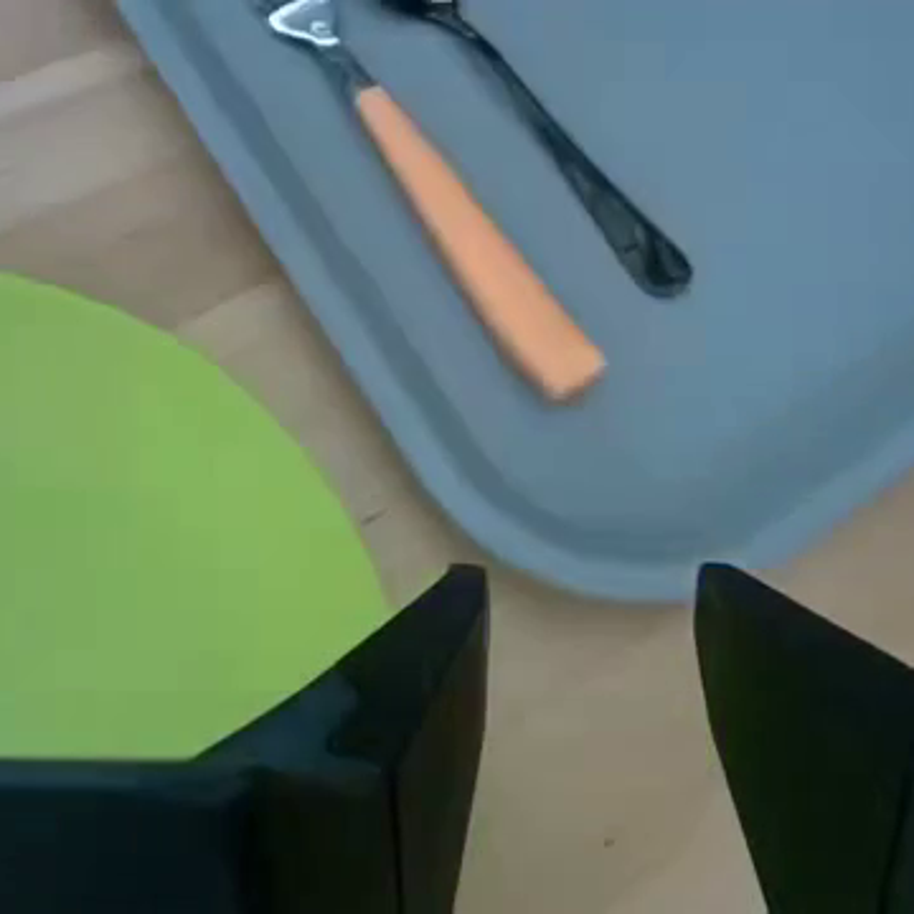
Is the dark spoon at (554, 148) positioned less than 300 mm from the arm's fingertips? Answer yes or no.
Yes
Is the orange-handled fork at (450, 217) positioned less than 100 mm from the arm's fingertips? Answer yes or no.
No
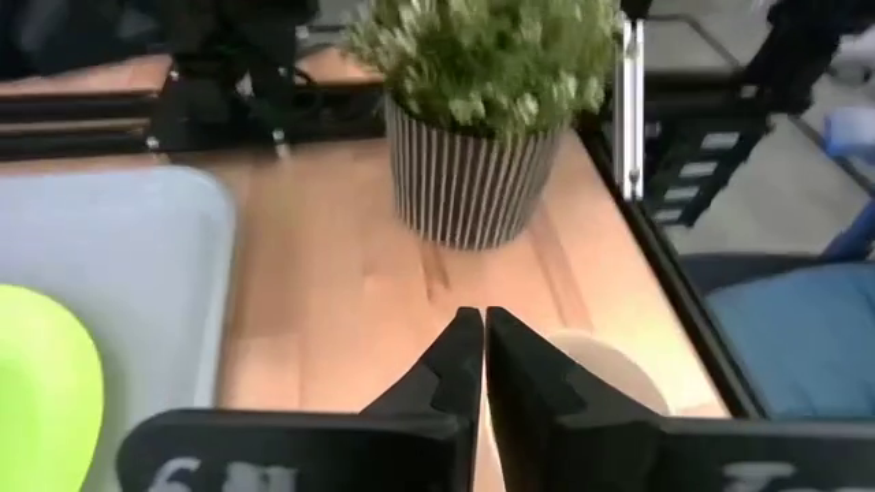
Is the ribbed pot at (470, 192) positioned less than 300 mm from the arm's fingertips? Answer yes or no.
Yes
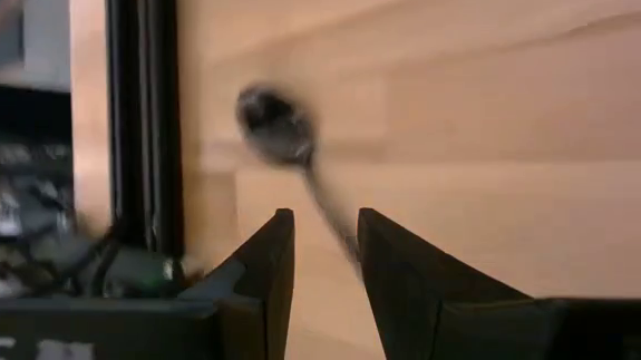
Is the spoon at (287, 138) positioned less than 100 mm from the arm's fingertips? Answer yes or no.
No
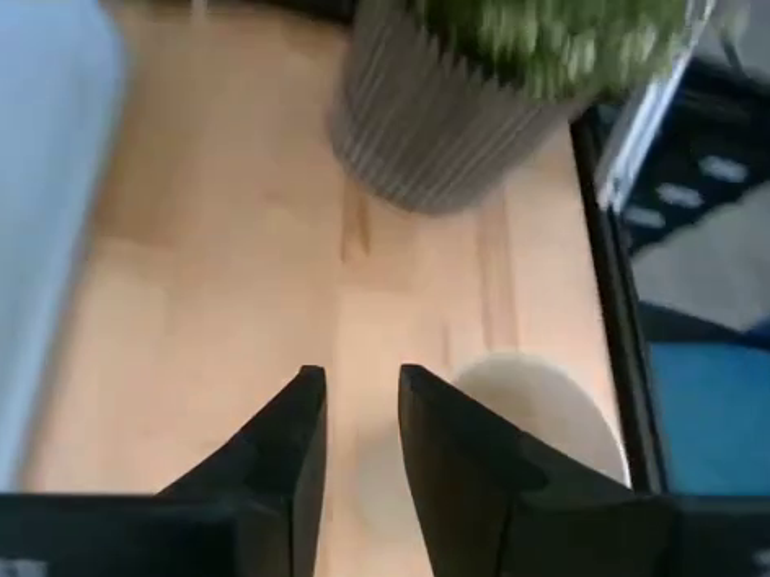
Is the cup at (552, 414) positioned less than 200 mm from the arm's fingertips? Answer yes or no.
Yes
